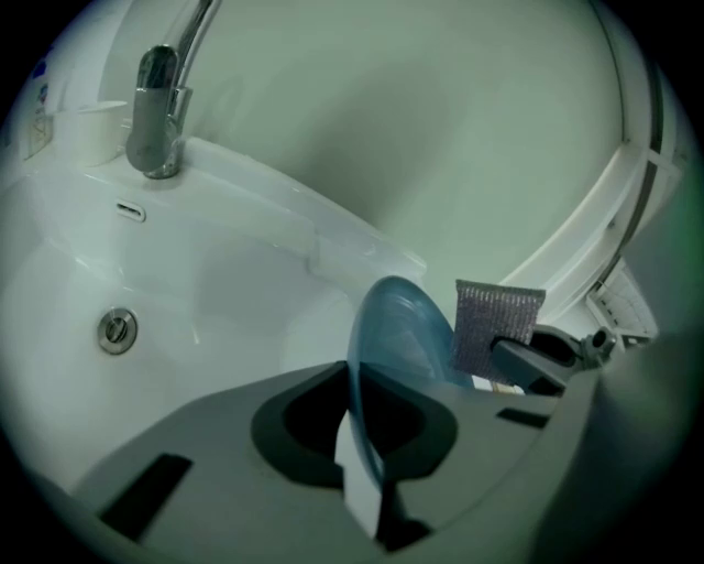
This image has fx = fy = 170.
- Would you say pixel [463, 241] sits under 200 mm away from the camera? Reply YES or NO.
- NO
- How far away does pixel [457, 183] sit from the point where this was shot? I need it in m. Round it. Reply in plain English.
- The camera is separated from pixel [457, 183] by 0.37 m.
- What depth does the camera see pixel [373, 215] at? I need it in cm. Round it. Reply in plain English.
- Pixel [373, 215] has a depth from the camera of 42 cm.
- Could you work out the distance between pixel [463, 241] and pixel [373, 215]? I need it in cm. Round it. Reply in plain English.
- Measured in 3D, the distance from pixel [463, 241] to pixel [373, 215] is 37 cm.
